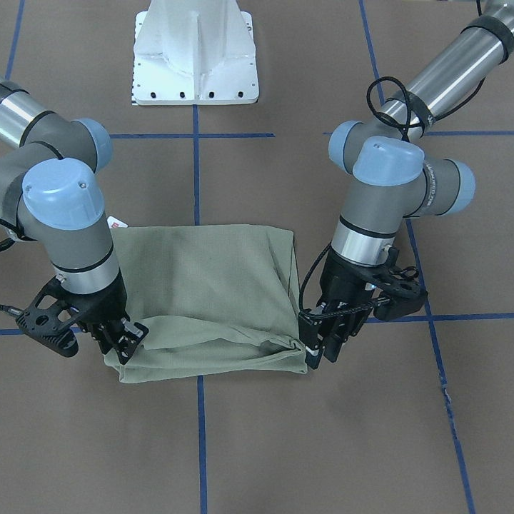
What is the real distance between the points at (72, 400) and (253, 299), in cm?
33.0
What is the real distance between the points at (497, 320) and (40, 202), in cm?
76.7
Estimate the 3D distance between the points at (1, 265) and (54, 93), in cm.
39.1
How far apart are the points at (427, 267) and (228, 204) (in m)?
0.38
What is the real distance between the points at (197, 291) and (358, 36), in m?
0.73
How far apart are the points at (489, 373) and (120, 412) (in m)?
0.61
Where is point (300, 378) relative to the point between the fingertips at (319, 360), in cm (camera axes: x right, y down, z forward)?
-2.1, 4.0, 6.2
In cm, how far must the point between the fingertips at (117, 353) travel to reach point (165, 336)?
7.8
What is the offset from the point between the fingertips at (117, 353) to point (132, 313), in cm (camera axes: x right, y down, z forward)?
0.9, -5.4, 7.1
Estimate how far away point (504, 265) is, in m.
0.91
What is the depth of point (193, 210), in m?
0.93
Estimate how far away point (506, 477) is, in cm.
75.4
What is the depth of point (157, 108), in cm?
102.1
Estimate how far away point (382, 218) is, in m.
0.60
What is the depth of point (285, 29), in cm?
113.2
